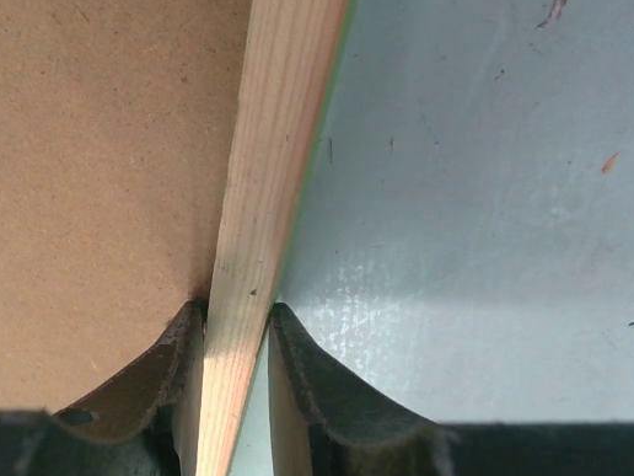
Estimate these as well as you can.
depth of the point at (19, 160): 13 centimeters
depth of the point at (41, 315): 17 centimeters
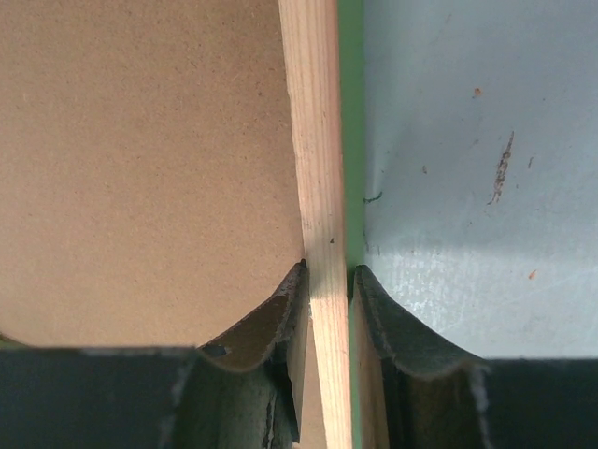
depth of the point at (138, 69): 15 centimeters
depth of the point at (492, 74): 10 centimeters
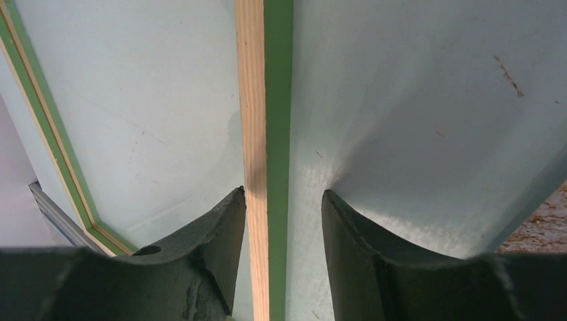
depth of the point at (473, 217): 11 centimeters
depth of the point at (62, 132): 34 centimeters
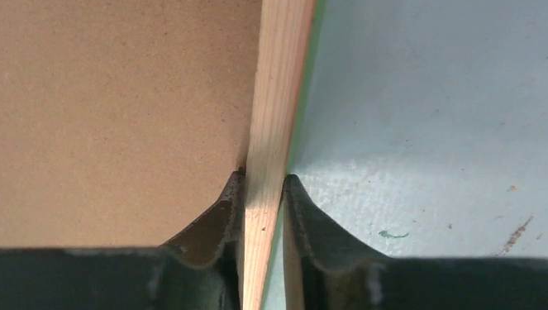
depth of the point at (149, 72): 14 centimeters
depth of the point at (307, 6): 11 centimeters
